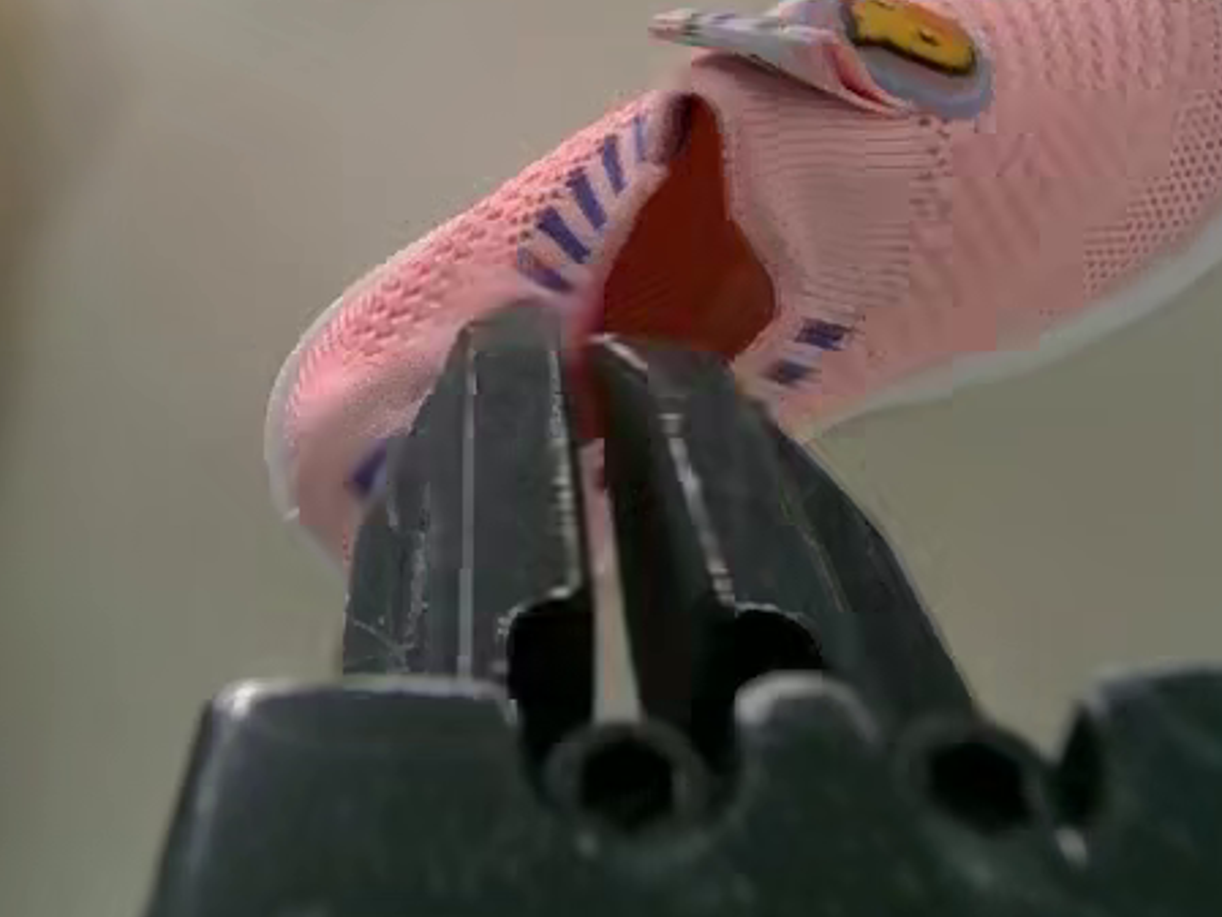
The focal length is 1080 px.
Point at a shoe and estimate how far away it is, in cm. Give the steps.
Pixel: (907, 183)
Edges: (731, 15), (867, 408)
Size in the image = √((867 - 731)² + (408 - 15)²) = 416 px
Physical size ≈ 5.8 cm
Depth = focal length × physical size / size in the image = 1080 × 5.8 / 416 = 15.1 cm
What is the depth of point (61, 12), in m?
0.27
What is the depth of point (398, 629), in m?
0.06
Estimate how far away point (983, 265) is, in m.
0.14
